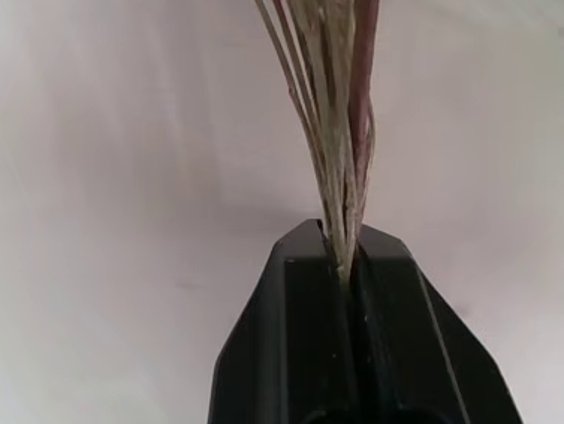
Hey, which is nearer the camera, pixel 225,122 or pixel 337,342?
pixel 337,342
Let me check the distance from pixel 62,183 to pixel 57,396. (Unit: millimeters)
40 mm
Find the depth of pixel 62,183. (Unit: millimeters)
109 mm
